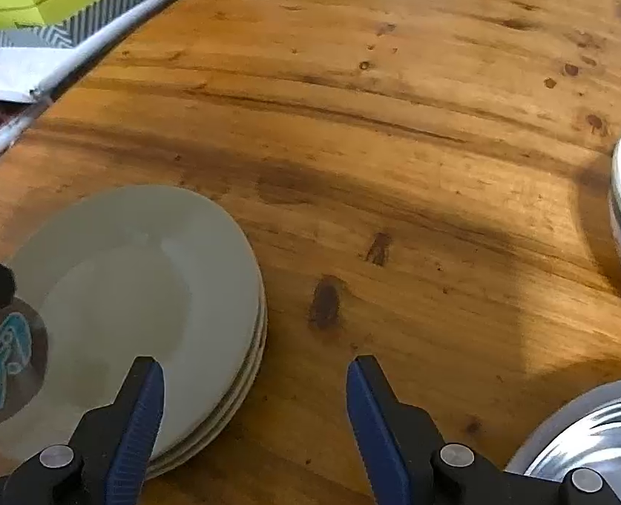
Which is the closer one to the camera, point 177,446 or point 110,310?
point 177,446

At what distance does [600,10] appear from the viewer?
0.36 meters

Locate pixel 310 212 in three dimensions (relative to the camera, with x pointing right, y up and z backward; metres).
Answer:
(0.000, 0.021, -0.241)

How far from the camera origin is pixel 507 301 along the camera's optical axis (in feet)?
0.64

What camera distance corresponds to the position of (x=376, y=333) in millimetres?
196

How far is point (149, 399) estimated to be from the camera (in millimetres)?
95

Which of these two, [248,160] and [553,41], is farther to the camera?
[553,41]

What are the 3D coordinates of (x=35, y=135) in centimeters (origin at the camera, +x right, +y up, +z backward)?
(-24.1, 10.5, -34.1)

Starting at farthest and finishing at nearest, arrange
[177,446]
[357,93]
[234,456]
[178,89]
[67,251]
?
[178,89], [357,93], [67,251], [234,456], [177,446]

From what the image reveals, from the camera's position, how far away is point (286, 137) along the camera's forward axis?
281 mm

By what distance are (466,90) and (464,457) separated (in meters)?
0.27

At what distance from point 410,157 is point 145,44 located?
0.31 meters

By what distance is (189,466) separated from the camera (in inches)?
6.66

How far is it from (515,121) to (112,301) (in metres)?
0.26

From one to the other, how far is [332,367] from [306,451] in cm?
3.7

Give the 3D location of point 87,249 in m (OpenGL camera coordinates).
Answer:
(-0.116, 0.001, -0.218)

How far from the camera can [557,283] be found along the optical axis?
196mm

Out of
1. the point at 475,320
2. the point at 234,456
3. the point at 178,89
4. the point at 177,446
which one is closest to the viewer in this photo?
the point at 177,446

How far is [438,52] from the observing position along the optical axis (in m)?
0.32

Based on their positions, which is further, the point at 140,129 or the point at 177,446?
the point at 140,129

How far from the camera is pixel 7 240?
266 millimetres

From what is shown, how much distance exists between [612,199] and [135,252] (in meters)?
0.22

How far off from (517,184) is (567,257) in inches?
2.05
